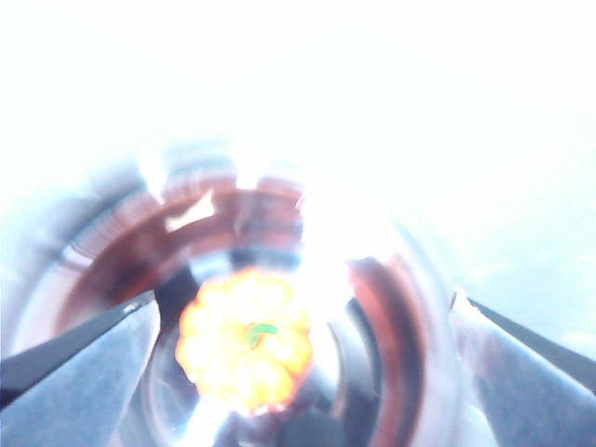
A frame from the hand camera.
the pumpkin physical width = 0.082 meters.
measured depth of the pumpkin = 0.245 meters.
